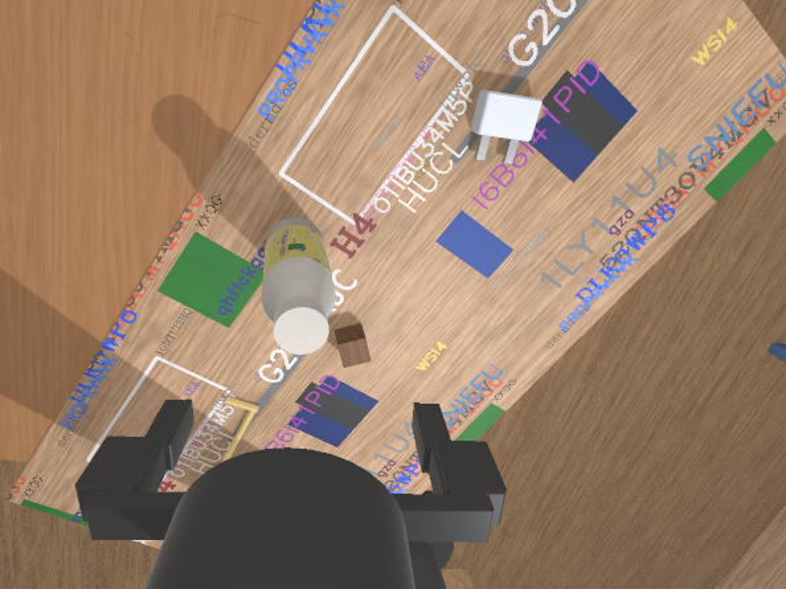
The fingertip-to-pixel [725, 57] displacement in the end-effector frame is 29.6 centimeters right, 13.4 centimeters up and 23.2 centimeters forward.
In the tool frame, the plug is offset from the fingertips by 12.9 centimeters right, 9.2 centimeters up and 19.9 centimeters forward.
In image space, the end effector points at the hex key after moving down.
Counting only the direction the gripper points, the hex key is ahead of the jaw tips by 21.1 centimeters.
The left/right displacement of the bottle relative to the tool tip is 1.0 centimeters left.
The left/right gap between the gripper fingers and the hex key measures 7.3 centimeters left.
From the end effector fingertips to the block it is 21.3 centimeters.
